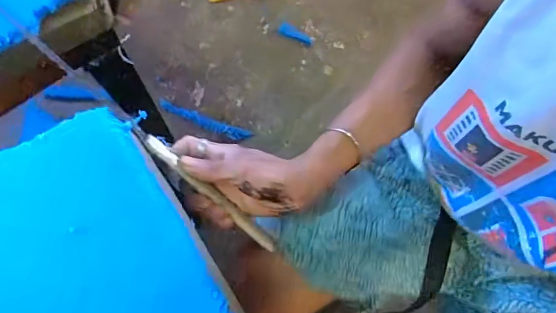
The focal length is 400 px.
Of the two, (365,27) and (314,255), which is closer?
(314,255)

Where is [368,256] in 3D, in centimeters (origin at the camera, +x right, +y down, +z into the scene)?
(11.2, 12.3, 49.1)

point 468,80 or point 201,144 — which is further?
point 201,144

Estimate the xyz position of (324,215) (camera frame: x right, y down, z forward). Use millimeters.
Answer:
(56, 71, 477)

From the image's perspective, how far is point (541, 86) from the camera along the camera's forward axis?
0.231m

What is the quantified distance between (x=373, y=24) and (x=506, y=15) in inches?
26.88

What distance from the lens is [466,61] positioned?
282 millimetres

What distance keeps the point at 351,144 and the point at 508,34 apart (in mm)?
175

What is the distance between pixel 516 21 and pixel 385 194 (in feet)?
0.940

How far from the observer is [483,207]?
1.240 ft

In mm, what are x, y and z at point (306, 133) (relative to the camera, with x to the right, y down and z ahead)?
(57, -45, 799)

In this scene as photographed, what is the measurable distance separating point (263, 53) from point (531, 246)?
659 mm

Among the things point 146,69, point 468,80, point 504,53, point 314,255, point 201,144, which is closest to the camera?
point 504,53

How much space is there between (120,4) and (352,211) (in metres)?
0.734

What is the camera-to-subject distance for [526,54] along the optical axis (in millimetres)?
232

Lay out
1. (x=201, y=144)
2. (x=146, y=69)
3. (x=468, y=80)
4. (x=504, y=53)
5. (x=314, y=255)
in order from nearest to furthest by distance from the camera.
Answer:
(x=504, y=53) < (x=468, y=80) < (x=201, y=144) < (x=314, y=255) < (x=146, y=69)

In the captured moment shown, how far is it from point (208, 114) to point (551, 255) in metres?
0.634

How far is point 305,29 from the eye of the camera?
2.923 ft

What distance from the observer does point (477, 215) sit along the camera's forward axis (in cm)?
38.8

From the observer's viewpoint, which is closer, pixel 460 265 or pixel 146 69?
pixel 460 265

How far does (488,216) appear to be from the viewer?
37.3 centimetres

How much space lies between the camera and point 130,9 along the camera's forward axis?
2.963 feet

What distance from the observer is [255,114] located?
82.0 cm
